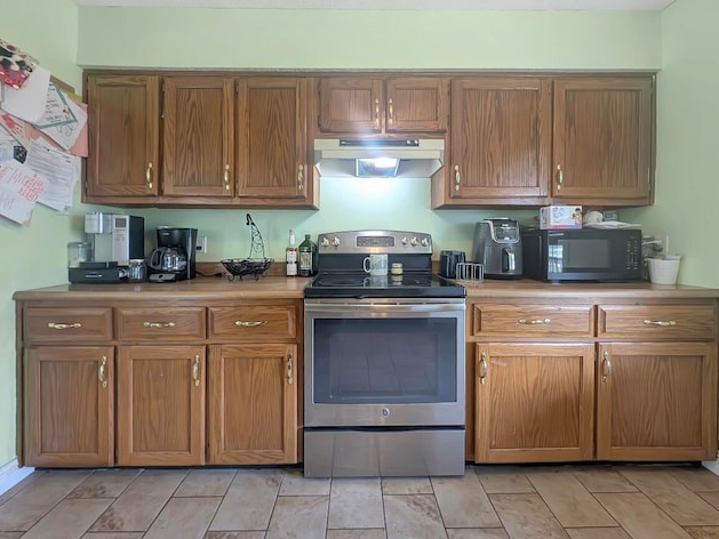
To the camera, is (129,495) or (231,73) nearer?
(129,495)

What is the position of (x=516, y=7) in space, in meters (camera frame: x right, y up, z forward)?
(0.80, 1.34, 2.19)

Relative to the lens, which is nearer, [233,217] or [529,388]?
[529,388]

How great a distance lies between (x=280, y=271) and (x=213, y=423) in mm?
974

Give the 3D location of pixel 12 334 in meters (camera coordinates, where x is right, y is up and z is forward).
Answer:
(-1.51, -0.28, 1.86)

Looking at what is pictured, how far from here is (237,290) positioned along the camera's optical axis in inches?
74.8

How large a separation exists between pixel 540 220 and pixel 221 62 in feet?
6.21

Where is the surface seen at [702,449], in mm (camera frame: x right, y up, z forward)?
(1548, -812, 1930)

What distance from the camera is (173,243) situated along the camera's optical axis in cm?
238

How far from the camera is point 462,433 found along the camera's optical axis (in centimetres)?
190

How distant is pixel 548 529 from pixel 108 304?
6.52ft

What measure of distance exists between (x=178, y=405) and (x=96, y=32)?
193 cm

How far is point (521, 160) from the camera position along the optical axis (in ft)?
7.44

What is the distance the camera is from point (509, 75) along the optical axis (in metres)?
2.26

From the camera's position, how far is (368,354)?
6.26 ft

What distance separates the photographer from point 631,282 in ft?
7.27

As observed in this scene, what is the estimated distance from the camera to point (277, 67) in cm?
221

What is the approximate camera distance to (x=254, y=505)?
67.6 inches

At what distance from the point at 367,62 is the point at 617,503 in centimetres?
230

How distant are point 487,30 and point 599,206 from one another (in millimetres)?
1128

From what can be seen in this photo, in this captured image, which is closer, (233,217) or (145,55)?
(145,55)
